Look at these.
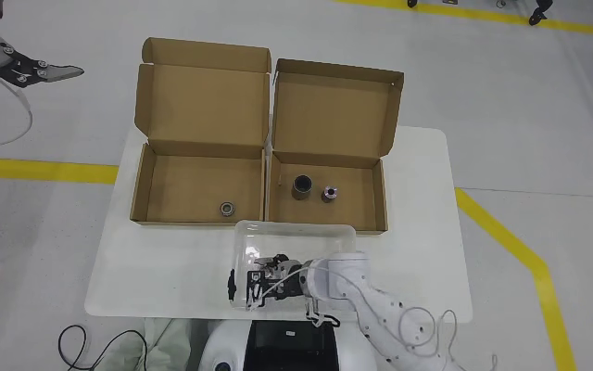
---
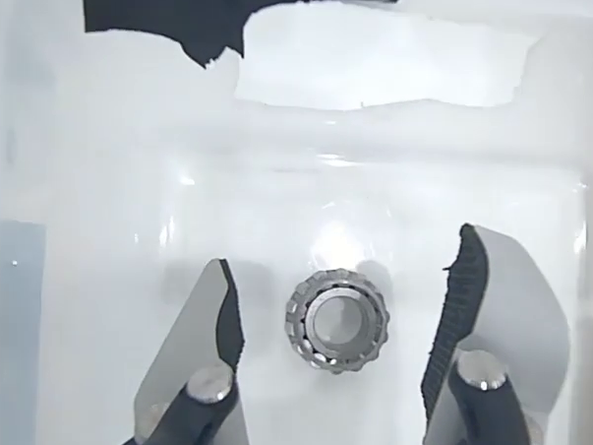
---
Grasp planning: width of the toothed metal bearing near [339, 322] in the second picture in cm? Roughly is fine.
4 cm.
